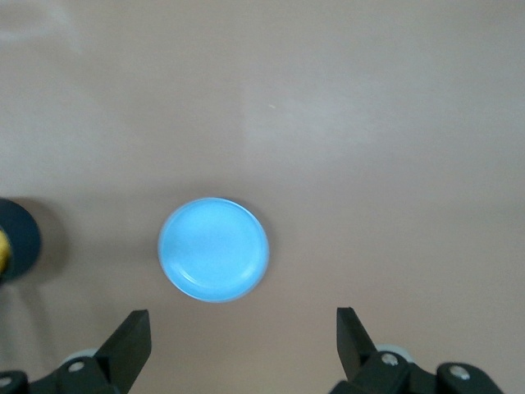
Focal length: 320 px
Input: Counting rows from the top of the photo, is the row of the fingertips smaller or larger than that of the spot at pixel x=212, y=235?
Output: larger
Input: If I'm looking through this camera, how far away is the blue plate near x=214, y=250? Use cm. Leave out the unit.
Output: 59.9
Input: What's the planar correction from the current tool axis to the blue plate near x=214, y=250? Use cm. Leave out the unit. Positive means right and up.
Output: -7.9, -8.9
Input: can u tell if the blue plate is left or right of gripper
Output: left
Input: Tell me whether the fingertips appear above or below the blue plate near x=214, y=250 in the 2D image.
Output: below
